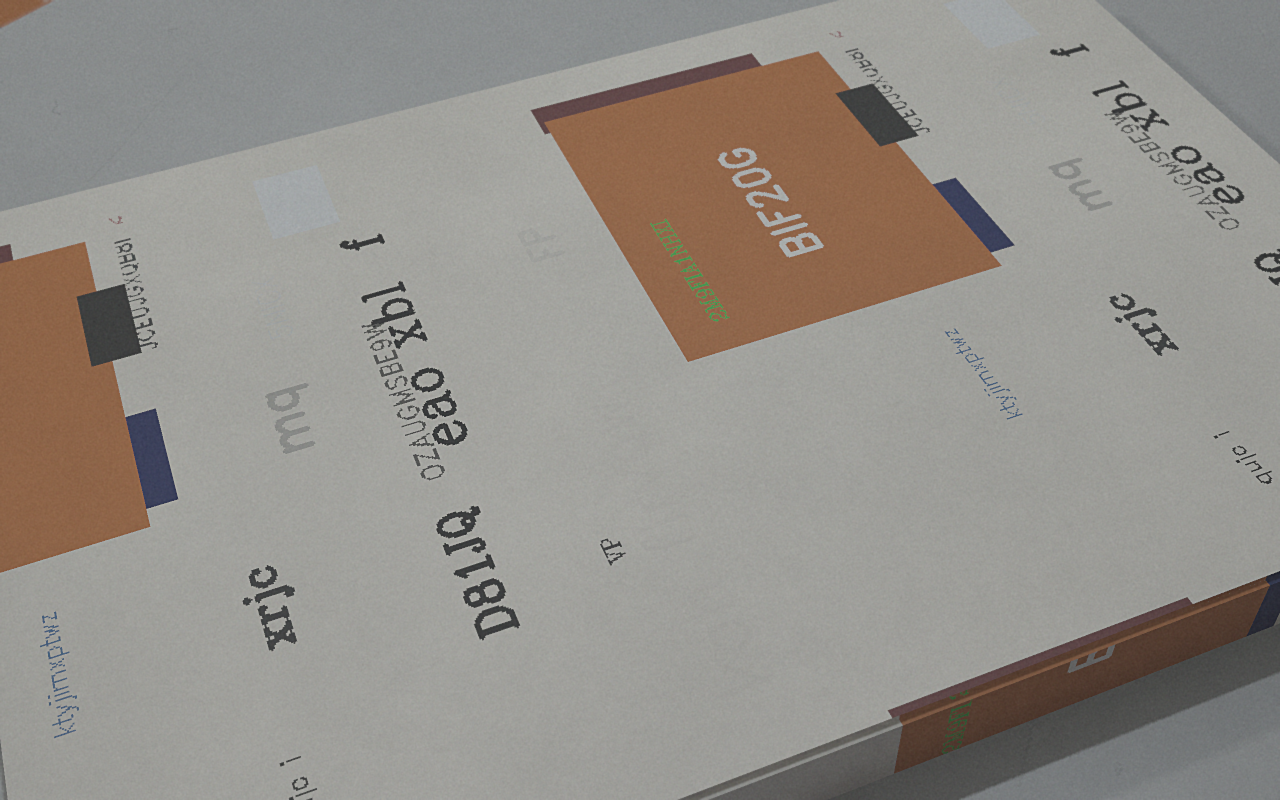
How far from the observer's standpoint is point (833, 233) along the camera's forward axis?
0.863 ft

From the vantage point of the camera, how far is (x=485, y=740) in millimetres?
197

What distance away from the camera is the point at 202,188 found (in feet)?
0.906

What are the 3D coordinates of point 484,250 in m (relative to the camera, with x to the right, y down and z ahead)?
(-0.027, -0.026, 0.262)

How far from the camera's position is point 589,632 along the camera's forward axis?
0.681ft

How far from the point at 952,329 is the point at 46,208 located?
161 mm

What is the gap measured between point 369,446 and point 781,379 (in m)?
0.065

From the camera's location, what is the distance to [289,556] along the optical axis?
21.8cm

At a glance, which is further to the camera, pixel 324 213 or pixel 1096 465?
pixel 324 213

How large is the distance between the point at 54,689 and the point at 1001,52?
0.206m

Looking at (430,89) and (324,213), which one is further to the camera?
(430,89)

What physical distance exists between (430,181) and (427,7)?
8.0cm

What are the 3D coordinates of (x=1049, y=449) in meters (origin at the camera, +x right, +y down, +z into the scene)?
(0.061, 0.007, 0.228)

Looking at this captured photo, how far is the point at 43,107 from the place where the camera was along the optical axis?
31.7 cm

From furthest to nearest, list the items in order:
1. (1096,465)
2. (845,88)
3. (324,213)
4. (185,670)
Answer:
(845,88) > (324,213) > (1096,465) > (185,670)

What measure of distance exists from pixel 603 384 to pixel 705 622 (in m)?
0.048

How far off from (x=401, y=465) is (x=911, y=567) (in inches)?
3.02

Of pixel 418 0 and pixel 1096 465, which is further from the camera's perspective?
pixel 418 0

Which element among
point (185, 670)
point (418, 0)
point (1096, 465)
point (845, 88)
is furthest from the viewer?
point (418, 0)

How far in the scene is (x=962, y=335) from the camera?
0.804 feet

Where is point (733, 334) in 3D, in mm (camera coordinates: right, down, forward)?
(15, -11, 247)

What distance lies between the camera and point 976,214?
0.265 meters

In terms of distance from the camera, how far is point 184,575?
0.216m
